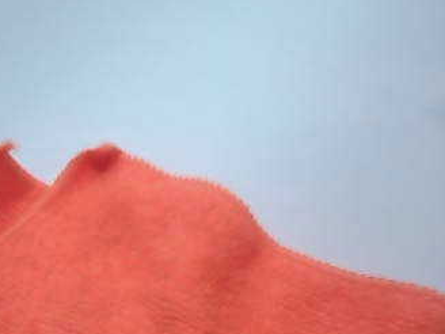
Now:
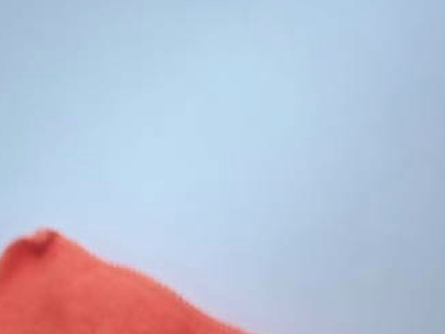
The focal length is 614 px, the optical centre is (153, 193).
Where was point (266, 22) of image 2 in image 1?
out of view
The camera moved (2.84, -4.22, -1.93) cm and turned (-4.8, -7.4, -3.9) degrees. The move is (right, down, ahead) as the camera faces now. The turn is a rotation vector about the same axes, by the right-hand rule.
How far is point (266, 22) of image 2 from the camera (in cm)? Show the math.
Same point in image 1: out of view, so can't triangulate
Depth by eye ≈ 33.7 cm
